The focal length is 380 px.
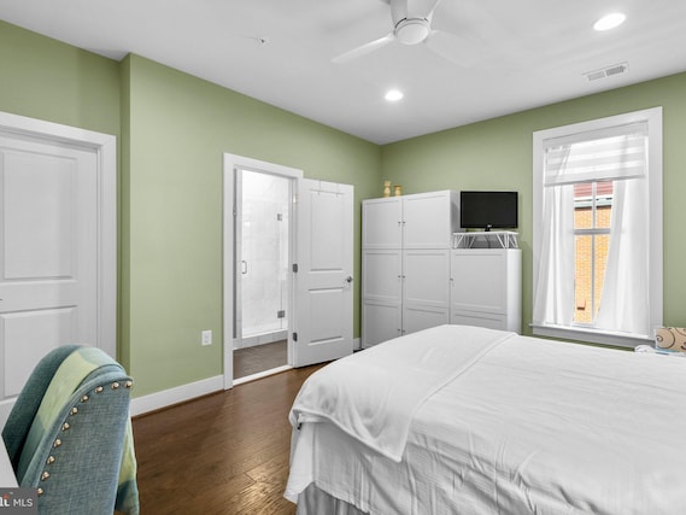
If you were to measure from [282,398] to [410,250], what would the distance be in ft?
7.10

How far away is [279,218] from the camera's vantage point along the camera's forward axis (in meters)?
5.65

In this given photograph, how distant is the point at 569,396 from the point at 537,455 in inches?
19.4

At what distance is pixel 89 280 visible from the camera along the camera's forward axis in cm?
285

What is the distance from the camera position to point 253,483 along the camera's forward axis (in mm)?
2033

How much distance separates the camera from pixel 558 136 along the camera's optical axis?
371 centimetres

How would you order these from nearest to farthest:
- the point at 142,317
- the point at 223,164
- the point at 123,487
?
the point at 123,487, the point at 142,317, the point at 223,164

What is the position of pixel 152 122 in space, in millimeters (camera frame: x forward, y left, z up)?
(2964, 1505, 1067)

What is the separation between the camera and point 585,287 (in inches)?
143

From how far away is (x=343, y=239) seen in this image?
4481mm

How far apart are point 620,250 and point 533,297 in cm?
85

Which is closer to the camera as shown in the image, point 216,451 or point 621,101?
point 216,451

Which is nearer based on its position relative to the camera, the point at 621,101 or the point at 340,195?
the point at 621,101

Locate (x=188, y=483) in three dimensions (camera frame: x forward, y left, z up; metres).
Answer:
(2.02, 0.83, -1.21)

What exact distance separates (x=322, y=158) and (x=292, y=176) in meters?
0.58

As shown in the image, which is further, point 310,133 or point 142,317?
point 310,133

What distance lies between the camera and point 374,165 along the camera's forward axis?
5.18 metres

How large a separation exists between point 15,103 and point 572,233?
4.63m

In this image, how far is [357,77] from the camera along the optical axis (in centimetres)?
325

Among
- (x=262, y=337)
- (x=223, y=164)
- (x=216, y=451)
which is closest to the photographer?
(x=216, y=451)

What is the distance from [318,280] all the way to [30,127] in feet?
9.01

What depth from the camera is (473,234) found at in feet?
13.1

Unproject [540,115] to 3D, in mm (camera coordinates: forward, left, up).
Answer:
(3841, -2006, 1444)
